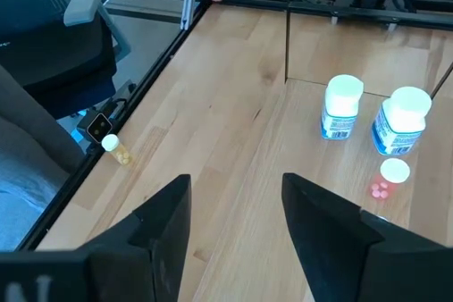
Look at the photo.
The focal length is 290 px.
Turn the image a quarter turn counterclockwise. Which of the white-capped bottle at <344, 90> or the small pink bottle at <394, 173> would then be further right?
Answer: the small pink bottle
If you slide a card upward over the picture from the bottom, which of the white-capped bottle at <344, 90> or the small pink bottle at <394, 173> disappears later?
Answer: the white-capped bottle
